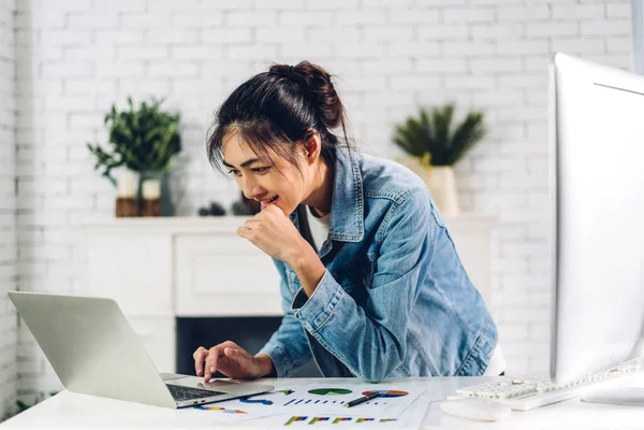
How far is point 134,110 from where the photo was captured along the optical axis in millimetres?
3676

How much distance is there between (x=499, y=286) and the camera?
11.9 feet

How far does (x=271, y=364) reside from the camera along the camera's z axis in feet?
5.02

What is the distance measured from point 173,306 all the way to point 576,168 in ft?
8.79

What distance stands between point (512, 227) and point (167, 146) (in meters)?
1.72

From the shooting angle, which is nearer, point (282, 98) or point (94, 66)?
point (282, 98)

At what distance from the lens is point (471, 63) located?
11.9 feet

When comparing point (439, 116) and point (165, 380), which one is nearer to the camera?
point (165, 380)

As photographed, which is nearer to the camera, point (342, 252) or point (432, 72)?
point (342, 252)

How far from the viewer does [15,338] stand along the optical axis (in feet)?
12.2

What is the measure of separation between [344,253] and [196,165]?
7.54 ft

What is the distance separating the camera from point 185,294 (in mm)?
3381

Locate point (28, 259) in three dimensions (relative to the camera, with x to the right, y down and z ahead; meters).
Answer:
(-1.49, 0.23, 3.73)

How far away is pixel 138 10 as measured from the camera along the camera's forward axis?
370 centimetres

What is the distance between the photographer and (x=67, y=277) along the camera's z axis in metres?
3.72

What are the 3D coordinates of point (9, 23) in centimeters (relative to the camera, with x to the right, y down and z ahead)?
(-157, -96, 369)

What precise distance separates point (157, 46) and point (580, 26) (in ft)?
6.89

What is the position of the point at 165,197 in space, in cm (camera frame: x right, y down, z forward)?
(-76, -9, 357)

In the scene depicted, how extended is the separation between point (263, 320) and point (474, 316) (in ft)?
6.80

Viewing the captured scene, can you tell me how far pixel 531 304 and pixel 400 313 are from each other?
96.5 inches

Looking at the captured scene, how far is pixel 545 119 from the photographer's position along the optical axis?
3611 mm
